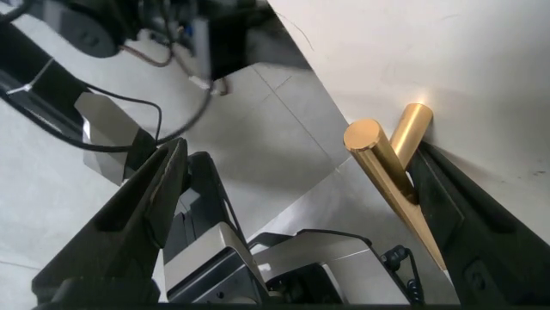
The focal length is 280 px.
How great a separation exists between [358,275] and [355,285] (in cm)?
2.3

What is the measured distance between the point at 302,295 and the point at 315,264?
83 millimetres

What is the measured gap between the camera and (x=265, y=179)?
91.1cm

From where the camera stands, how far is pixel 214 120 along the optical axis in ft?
2.372

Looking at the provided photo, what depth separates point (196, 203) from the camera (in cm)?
54.7

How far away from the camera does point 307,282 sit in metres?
0.710

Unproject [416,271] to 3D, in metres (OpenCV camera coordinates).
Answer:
(0.337, 0.280, 0.668)

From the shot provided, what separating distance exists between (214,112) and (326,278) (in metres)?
0.499

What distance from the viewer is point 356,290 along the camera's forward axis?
26.19 inches

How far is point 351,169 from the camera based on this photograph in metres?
0.926

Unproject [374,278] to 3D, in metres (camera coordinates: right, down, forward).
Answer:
(0.233, 0.292, 0.657)

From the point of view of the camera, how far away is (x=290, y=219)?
3.292 ft

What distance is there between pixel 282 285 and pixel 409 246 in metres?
0.341

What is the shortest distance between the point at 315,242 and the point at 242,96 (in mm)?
432

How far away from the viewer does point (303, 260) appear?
2.425 ft

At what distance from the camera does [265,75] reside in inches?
26.72

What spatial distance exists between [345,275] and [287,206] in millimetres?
379

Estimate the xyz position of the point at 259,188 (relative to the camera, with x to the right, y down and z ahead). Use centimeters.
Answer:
(-5.0, 11.1, 92.3)
